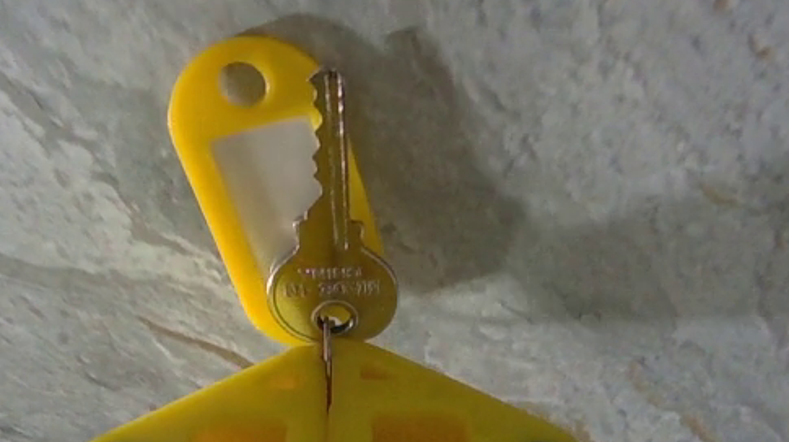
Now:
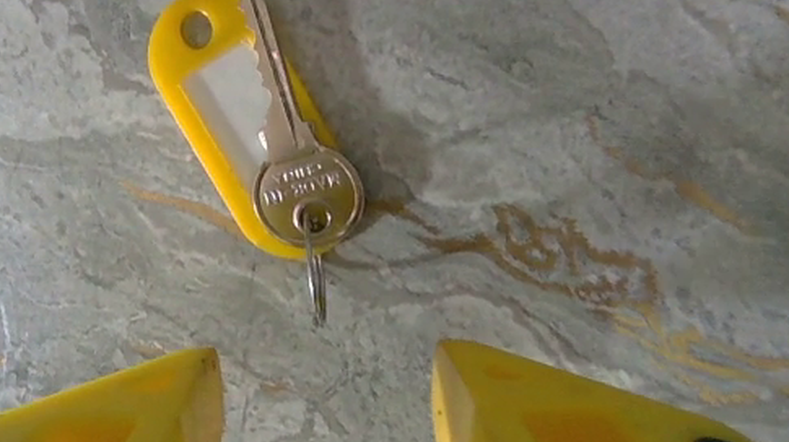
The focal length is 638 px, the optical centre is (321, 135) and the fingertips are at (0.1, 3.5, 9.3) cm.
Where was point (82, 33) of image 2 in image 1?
[108, 182]
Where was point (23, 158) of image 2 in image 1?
[20, 275]
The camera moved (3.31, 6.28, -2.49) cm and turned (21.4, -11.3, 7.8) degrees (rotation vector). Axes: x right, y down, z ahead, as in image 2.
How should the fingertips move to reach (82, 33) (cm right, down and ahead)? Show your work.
Match in image 1: (108, 182)
Lens distortion: small
Corrected for the turn = (108, 182) rotated by (-21.4, 11.3, -7.8) degrees = (252, 455)
Shift in y = 455 - 33 = 422 px
Pixels from centre = 455 - 135 = 320 px
Depth = (focal length · move down - pixels from centre · move ahead) / shift = (638 · 6.28 - 320 · (-2.49)) / 422 = (4006.64 - (-796.8)) / 422 = 4803.44 / 422 = 11.4 cm
Right of the camera = (x - centre x) · depth / focal length = (82 - 321) · 11.4 / 638 = -4.3 cm
Down from the camera = (y - centre y) · depth / focal length = (33 - 135) · 11.4 / 638 = -1.8 cm
From the fingertips = (right, down, depth) - fingertips = (-4.3, -1.8, 11.4) - (0.1, 3.5, 9.3) = (-4.4, -5.3, 2.1) cm
Between the fingers? no
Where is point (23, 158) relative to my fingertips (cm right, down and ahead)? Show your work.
Match in image 1: (20, 275)
Lens distortion: small
Corrected for the turn = (20, 275) rotated by (-21.4, 11.3, -7.8) degrees = (165, 577)
Shift in y = 577 - 158 = 419 px
Pixels from centre = 577 - 135 = 442 px
Depth = (focal length · move down - pixels from centre · move ahead) / shift = (638 · 6.28 - 442 · (-2.49)) / 419 = (4006.64 - (-1100.58)) / 419 = 5107.22 / 419 = 12.2 cm
Right of the camera = (x - centre x) · depth / focal length = (23 - 321) · 12.2 / 638 = -5.7 cm
Down from the camera = (y - centre y) · depth / focal length = (158 - 135) · 12.2 / 638 = 0.4 cm
From the fingertips = (right, down, depth) - fingertips = (-5.7, 0.4, 12.2) - (0.1, 3.5, 9.3) = (-5.8, -3.1, 2.9) cm
Between the fingers? no
